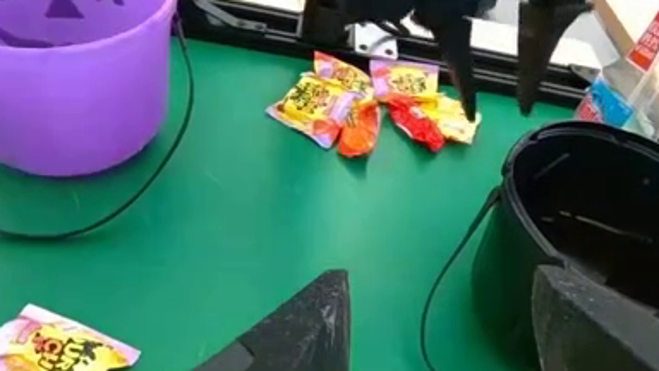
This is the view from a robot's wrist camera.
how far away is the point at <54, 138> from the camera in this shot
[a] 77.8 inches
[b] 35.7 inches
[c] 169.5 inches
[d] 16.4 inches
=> [d] 16.4 inches
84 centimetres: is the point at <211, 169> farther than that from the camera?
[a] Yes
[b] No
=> [b] No
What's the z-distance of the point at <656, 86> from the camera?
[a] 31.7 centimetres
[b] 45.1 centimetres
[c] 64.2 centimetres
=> [b] 45.1 centimetres
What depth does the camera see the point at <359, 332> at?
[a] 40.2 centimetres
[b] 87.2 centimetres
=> [a] 40.2 centimetres
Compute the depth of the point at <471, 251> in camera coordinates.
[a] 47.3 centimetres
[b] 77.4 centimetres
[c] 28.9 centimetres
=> [a] 47.3 centimetres
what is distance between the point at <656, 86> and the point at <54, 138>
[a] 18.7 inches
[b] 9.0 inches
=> [a] 18.7 inches
